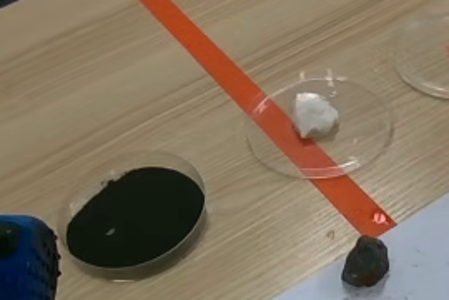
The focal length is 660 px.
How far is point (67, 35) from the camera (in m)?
0.521
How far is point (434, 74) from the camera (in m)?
0.435
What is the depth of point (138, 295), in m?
0.358
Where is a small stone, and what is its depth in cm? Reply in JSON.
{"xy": [366, 267], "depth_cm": 33.1}
